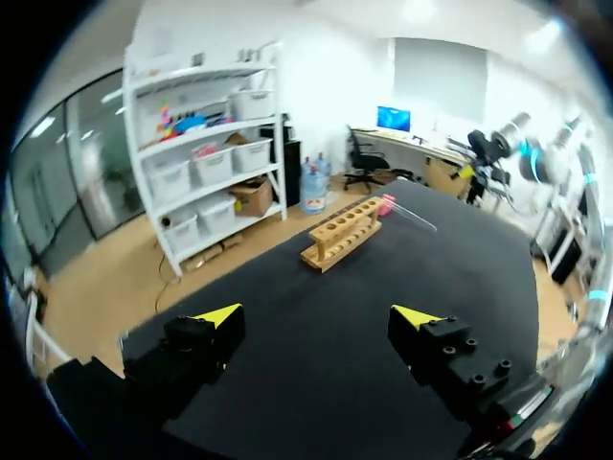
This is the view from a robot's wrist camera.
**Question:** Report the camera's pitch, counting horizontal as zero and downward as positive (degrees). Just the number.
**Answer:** 34

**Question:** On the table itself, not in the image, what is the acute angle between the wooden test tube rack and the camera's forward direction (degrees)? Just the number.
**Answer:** 49

